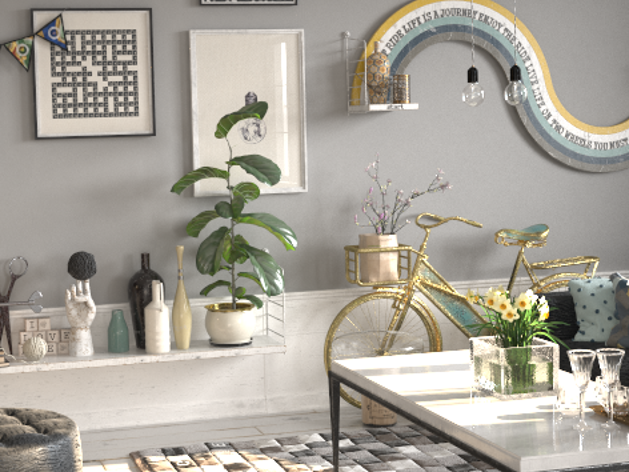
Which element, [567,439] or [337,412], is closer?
[567,439]

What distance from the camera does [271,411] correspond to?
5.89 metres

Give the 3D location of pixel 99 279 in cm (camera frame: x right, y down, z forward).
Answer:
(-103, 21, 557)

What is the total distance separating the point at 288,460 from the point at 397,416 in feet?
3.19

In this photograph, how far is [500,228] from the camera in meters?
6.27

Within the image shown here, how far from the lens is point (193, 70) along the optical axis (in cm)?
562

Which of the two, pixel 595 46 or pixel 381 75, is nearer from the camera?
pixel 381 75

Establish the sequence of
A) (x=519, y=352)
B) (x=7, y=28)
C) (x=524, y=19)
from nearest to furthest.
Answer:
(x=519, y=352), (x=7, y=28), (x=524, y=19)

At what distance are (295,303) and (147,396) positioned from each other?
87 cm

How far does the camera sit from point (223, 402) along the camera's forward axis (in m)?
5.82

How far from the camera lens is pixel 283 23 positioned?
5.78 metres

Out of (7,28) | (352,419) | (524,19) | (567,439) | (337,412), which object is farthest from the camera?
(524,19)

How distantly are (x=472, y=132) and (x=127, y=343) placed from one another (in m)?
2.10

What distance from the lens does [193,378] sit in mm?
5768

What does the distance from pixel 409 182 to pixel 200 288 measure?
121cm

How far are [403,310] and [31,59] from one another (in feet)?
7.10

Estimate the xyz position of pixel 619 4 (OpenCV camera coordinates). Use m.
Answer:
(1.60, -1.23, 6.40)

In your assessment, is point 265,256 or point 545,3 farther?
point 545,3

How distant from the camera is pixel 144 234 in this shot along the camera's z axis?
5629 mm

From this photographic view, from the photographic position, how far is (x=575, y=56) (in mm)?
6339

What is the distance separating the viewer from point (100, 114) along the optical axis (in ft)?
18.0

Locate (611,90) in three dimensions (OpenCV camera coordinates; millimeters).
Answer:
(1560, -776, 6428)

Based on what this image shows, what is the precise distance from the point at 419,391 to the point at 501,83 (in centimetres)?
257
